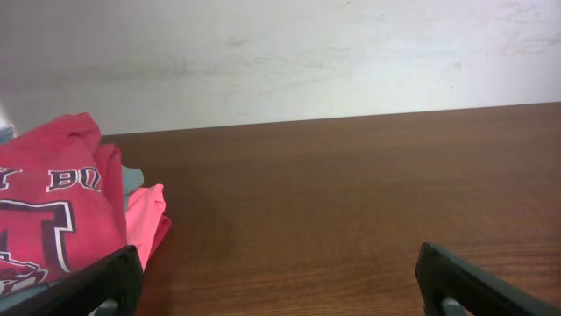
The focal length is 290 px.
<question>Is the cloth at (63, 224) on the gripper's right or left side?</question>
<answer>left</answer>
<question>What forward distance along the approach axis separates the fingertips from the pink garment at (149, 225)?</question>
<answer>about 18.4 centimetres</answer>
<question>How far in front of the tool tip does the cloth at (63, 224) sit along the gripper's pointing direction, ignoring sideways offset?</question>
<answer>about 8.6 centimetres</answer>
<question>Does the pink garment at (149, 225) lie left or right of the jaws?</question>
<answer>left</answer>
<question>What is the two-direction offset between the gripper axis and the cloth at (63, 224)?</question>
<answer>left: 15.2 centimetres, down: 5.6 centimetres</answer>
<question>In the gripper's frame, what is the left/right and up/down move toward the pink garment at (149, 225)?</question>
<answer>left: 14.9 centimetres, down: 13.7 centimetres</answer>
